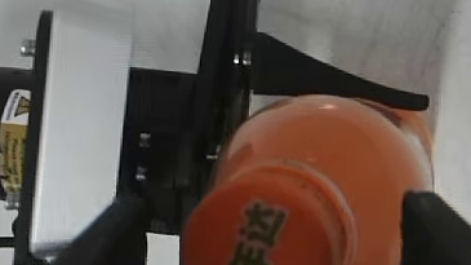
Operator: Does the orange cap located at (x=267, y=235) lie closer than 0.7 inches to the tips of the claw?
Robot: Yes.
